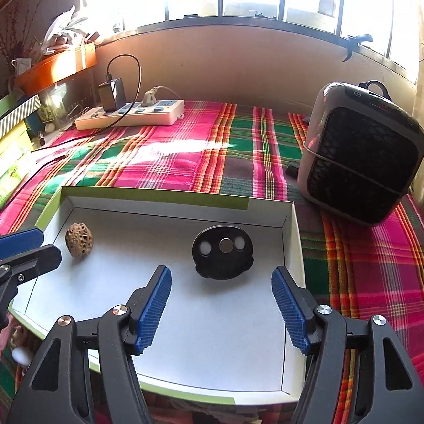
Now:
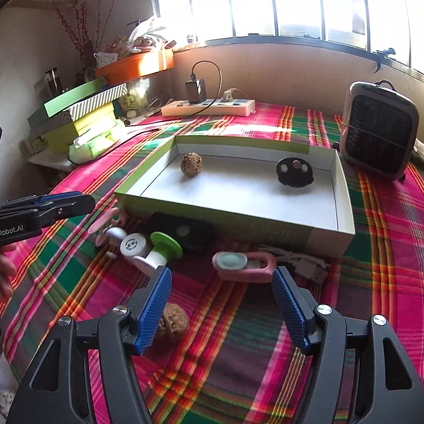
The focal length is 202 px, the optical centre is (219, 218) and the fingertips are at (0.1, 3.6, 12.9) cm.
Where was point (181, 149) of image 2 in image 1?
[75, 201]
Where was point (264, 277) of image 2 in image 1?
out of view
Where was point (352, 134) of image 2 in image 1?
[320, 167]
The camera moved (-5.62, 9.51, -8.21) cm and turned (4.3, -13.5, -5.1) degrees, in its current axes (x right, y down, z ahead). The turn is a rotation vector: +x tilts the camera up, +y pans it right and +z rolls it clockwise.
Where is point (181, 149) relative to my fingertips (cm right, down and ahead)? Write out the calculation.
In image 1: (75, 201)
Lens distortion: noticeable, but triangulation still works here
Without the rotation = (75, 201) rotated by (-4.3, 13.5, 5.1) degrees = (139, 208)
Disparity in y = 208 - 149 = 59 px
Pixels from centre = 208 - 218 = -10 px
Depth = (focal length * move down - pixels from centre * move ahead) / disparity = (202 * 9.51 - (-10) * (-8.21)) / 59 = (1921.02 - 82.1) / 59 = 1838.92 / 59 = 31.2 cm
Right of the camera: about -6.2 cm
Down from the camera: about -11.4 cm
Offset = (right, down, depth) - fingertips = (-6.2, -11.4, 31.2) - (0.1, 3.6, 12.9) = (-6.3, -15.0, 18.3) cm
Would closing now pinch that exact spot? no
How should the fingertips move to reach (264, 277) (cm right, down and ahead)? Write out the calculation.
In image 1: out of view, so can't triangulate
Depth by eye: about 14.5 cm
Right of the camera: about 3.4 cm
Down from the camera: about 4.4 cm
Offset = (right, down, depth) - fingertips = (3.4, 4.4, 14.5) - (0.1, 3.6, 12.9) = (3.3, 0.8, 1.6) cm
Would closing now pinch that exact spot? maybe
